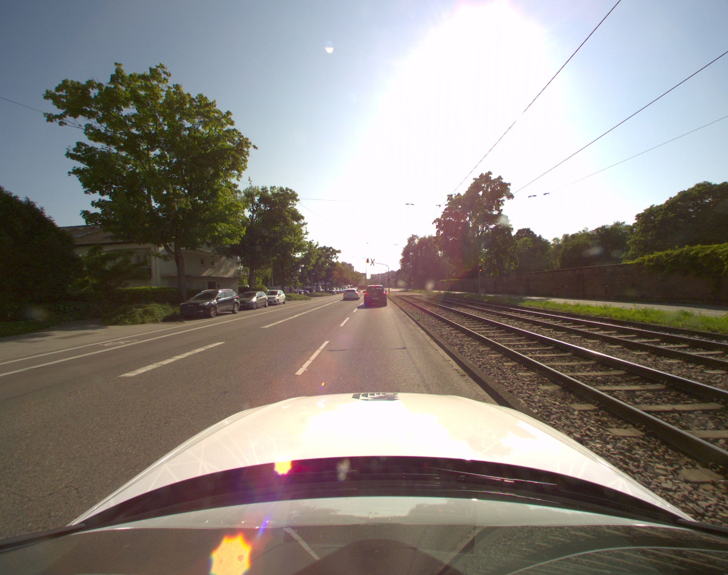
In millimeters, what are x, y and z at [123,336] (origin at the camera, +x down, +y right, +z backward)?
(1875, -9344, -11133)

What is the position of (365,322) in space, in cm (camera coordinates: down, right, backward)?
(143, 7, -1166)

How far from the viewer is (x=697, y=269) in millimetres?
11771

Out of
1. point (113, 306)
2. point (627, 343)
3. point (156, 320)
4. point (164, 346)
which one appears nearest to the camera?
point (627, 343)

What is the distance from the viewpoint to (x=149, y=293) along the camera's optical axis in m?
20.9

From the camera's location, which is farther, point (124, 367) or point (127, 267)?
point (127, 267)

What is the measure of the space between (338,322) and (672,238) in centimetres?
6366

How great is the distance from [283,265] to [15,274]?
1053 inches

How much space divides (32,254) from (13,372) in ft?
35.7

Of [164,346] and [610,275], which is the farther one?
[610,275]

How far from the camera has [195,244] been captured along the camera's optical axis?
64.6ft

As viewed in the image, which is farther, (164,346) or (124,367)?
(164,346)

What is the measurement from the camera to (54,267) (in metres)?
14.3

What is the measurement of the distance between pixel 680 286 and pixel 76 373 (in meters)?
21.4

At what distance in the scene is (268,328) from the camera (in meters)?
10.5

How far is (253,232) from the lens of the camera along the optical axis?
1161 inches

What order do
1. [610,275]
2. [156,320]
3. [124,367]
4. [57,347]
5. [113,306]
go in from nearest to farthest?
[124,367] < [57,347] < [156,320] < [610,275] < [113,306]

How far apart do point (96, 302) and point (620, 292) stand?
30823mm

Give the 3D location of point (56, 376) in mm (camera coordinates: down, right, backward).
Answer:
(1589, -5578, -5233)

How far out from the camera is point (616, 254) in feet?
229

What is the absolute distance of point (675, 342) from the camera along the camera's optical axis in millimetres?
6629

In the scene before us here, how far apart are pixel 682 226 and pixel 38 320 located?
81.2 meters

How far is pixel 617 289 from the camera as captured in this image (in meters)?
16.1
